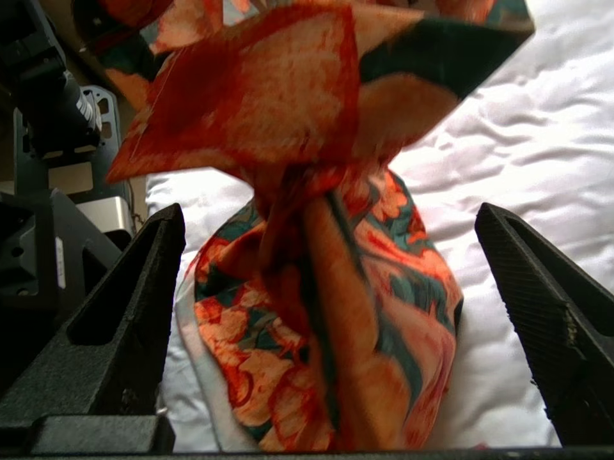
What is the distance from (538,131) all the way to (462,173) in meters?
0.111

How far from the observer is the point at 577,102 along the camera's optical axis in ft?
1.709

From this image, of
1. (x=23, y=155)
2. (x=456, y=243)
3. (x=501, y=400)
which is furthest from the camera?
(x=23, y=155)

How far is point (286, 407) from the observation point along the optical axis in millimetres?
451

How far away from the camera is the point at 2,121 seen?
152.9 cm

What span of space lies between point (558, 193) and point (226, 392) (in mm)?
450

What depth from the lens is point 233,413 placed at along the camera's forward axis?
45.7 cm

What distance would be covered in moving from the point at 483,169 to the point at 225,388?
0.409 metres

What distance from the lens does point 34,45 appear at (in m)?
0.476

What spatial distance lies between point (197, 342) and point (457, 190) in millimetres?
371

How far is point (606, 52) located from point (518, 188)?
233mm

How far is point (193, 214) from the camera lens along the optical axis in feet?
1.856

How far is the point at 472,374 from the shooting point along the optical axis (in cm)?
42.8

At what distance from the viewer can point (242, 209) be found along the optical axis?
54.6 centimetres

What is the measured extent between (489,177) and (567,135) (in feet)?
0.365

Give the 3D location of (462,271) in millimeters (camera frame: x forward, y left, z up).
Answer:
(472, -177, -48)

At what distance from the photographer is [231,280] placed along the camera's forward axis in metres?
0.517

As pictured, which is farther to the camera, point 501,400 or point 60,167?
point 60,167

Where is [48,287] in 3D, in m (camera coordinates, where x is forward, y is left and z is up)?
(0.297, 0.191, -0.042)

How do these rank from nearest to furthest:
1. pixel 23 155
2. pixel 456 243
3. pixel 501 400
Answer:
pixel 501 400 → pixel 456 243 → pixel 23 155

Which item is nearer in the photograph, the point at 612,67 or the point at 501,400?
the point at 501,400

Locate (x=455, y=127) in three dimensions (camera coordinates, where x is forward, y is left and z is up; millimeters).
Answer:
(537, -193, 134)

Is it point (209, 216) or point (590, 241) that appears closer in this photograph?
point (590, 241)
